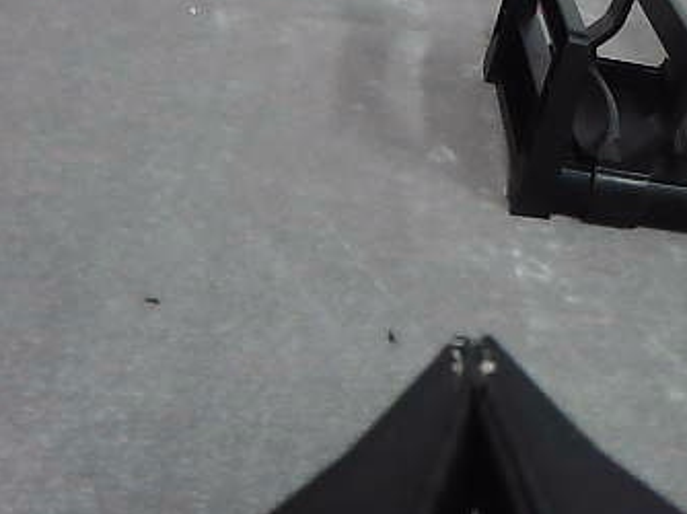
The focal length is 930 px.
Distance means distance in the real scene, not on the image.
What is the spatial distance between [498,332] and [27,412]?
0.462 feet

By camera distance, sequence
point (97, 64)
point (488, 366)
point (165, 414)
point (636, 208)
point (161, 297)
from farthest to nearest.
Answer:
1. point (97, 64)
2. point (636, 208)
3. point (161, 297)
4. point (165, 414)
5. point (488, 366)

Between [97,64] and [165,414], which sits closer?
[165,414]

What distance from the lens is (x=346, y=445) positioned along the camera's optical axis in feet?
0.87

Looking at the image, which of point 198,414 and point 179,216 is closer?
point 198,414

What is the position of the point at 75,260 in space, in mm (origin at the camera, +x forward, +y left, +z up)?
(305, 82, 0)

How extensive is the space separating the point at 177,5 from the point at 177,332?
20.9 centimetres

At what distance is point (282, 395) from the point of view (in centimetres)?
27.5

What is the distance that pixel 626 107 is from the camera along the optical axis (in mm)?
403

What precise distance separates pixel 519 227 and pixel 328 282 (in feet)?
0.28

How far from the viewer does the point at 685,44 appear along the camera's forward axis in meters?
0.35

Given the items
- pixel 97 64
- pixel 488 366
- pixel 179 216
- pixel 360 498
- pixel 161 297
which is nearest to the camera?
pixel 360 498

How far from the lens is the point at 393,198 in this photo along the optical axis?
355mm

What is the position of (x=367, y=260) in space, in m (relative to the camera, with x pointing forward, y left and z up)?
(0.326, -0.008, -0.001)

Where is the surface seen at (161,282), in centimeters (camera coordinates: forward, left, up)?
(30.3, 5.6, -0.8)

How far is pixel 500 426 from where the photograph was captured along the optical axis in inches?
3.99

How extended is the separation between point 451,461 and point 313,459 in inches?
6.30

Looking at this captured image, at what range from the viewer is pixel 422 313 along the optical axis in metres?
0.31

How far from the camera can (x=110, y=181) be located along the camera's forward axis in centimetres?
33.7

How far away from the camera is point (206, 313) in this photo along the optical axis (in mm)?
296

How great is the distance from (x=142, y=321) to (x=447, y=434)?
7.84 inches

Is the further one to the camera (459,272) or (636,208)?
(636,208)

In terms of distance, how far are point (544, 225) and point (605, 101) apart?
2.73 inches
